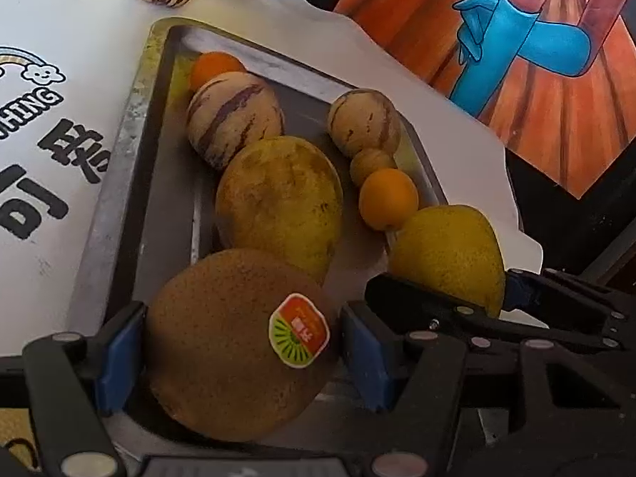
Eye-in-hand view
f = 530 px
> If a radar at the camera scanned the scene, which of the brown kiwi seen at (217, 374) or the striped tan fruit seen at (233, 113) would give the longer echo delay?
the striped tan fruit
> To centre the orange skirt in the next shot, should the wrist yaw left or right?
right
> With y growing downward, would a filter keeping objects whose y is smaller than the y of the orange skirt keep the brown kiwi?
no
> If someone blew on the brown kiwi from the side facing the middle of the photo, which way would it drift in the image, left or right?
left
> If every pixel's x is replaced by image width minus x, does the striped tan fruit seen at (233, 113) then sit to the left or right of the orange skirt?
right
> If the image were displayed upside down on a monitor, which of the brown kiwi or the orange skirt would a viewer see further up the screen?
the brown kiwi
